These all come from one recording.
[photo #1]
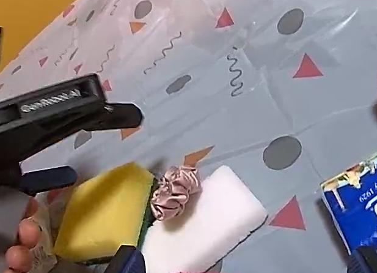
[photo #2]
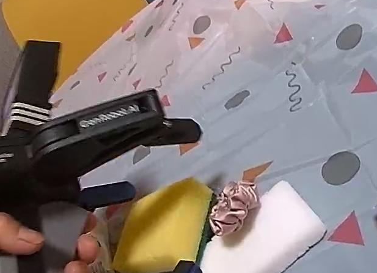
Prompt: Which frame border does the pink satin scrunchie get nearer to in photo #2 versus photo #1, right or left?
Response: Right.

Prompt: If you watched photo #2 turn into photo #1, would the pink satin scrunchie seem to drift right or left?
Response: Left.

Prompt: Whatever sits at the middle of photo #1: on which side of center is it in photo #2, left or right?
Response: Right.

